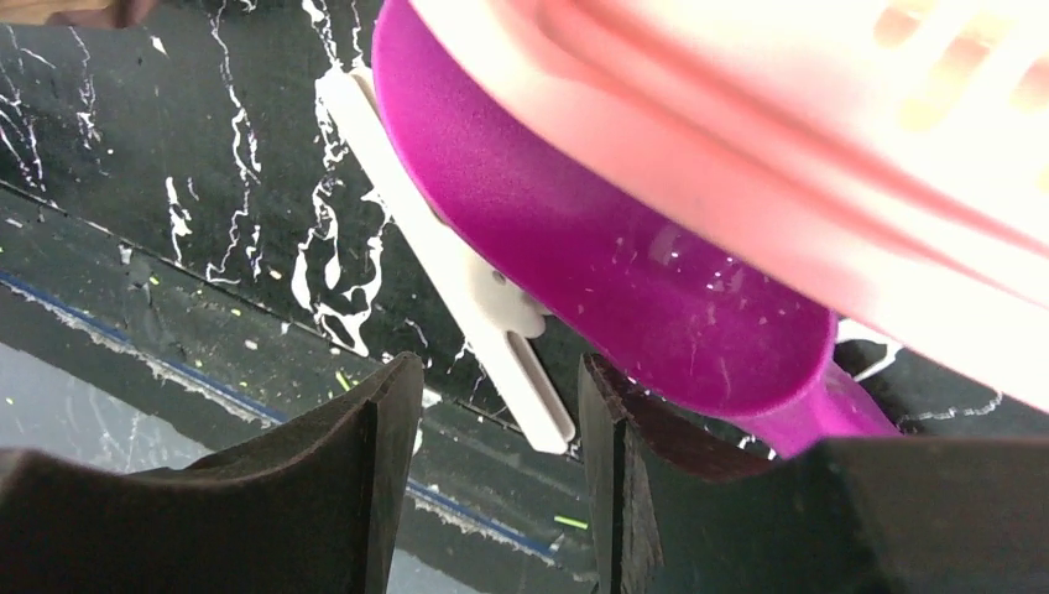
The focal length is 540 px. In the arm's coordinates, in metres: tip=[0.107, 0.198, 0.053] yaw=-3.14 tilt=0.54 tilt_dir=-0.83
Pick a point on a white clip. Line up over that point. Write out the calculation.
White clip: pixel (492, 309)
Where the gripper would land: (536, 314)
Offset right in the image ≈ -0.016 m
Offset up in the image ≈ -0.003 m
Image right, in the arm's axes = (cos(yaw), sin(yaw)) = (cos(-3.14), sin(-3.14)) = (-1.000, -0.002)
Image up, in the arm's axes = (-sin(yaw), cos(yaw)) = (0.002, -1.000)
Move = offset right * image right + offset up * image up = -0.016 * (-1.000, -0.002) + (-0.003) * (0.002, -1.000) = (0.016, 0.003) m
New position = tip + move = (0.107, 0.198) + (0.016, 0.003) = (0.123, 0.201) m
Distance to move = sqrt(0.016^2 + 0.003^2) = 0.016 m
Lined up to begin with (within 0.02 m)? 0.016 < 0.02, so yes
